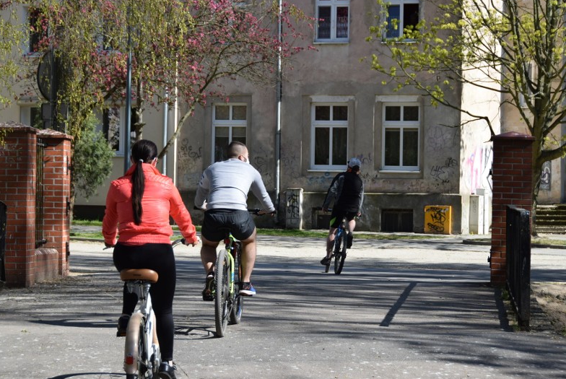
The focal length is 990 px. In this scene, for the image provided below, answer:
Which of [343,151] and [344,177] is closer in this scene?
[344,177]

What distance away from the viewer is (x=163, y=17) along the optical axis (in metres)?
13.8

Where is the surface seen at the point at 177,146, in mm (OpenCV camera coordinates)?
(-3377, -1383, 31640)

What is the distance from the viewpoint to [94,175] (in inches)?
1191

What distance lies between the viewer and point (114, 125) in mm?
32831

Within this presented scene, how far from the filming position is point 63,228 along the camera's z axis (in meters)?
13.2

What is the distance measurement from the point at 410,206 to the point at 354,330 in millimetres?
20700

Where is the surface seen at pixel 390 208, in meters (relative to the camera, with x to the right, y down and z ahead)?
(3.23, 0.58, 29.60)

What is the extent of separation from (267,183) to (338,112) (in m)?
3.12

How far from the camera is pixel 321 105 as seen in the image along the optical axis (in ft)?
101

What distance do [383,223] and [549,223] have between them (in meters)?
5.57

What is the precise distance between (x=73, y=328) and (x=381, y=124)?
22004 mm

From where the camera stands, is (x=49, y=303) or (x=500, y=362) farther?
(x=49, y=303)

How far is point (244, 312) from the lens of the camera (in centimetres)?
1009

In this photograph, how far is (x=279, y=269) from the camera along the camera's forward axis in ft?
53.5

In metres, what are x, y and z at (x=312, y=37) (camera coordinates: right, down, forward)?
(0.90, -4.64, 30.35)

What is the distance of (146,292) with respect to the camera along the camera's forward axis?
237 inches

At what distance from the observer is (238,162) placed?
914cm

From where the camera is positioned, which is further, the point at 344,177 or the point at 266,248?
the point at 266,248

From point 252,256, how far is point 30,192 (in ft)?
13.8

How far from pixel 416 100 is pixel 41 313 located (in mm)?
21212

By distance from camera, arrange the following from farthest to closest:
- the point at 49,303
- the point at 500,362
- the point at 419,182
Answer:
the point at 419,182 → the point at 49,303 → the point at 500,362

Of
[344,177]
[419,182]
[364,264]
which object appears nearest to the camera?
[344,177]
